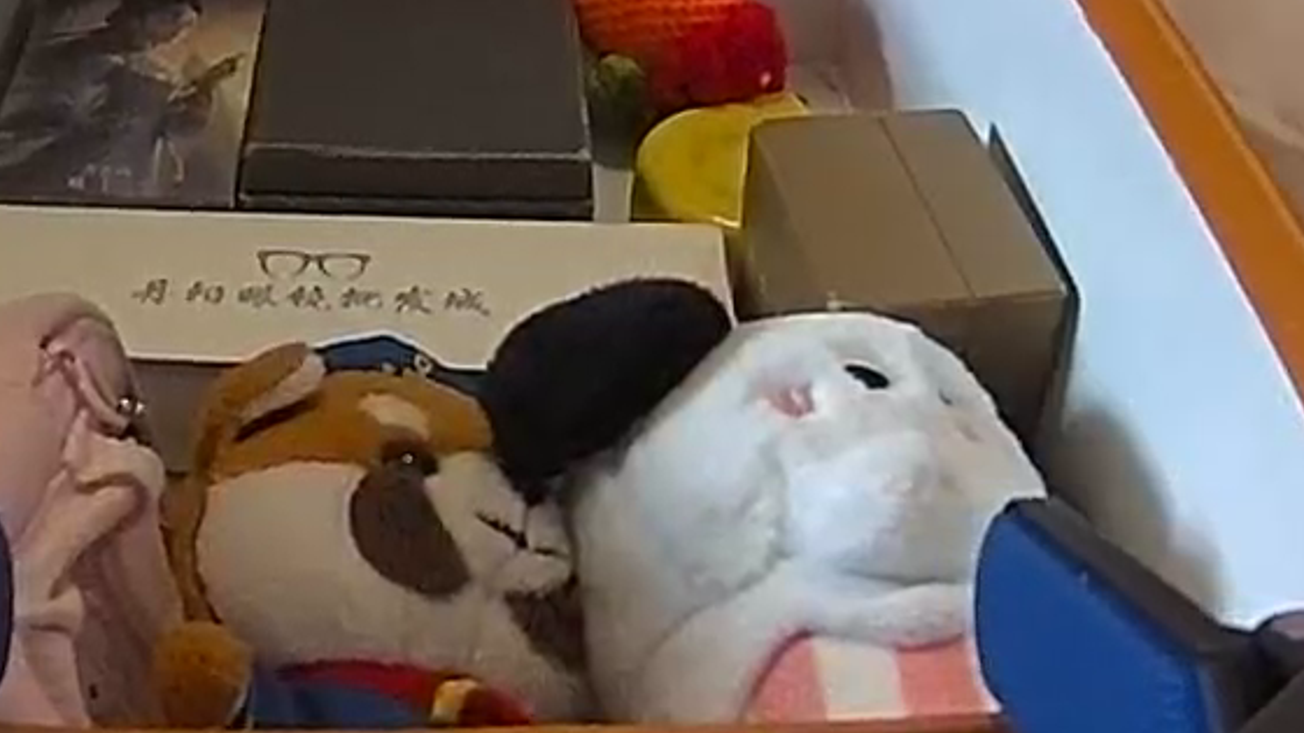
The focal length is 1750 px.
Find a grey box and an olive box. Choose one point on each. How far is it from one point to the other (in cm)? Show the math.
Grey box: pixel (410, 96), depth ≈ 38.3 cm
Olive box: pixel (904, 247), depth ≈ 29.9 cm
Difference across the image ≈ 9.4 cm
Depth difference = 38.3 - 29.9 = 8.4 cm
Straight-line distance = √(difference across the image² + depth difference²) = √(9.4² + 8.4²) = 12.6 cm
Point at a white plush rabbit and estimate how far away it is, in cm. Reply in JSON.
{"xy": [830, 482], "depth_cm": 23.1}
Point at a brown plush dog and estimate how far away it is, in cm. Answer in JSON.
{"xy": [369, 524], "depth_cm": 24.4}
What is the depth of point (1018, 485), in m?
0.233
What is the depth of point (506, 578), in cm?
24.7
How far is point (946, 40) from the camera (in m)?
0.365
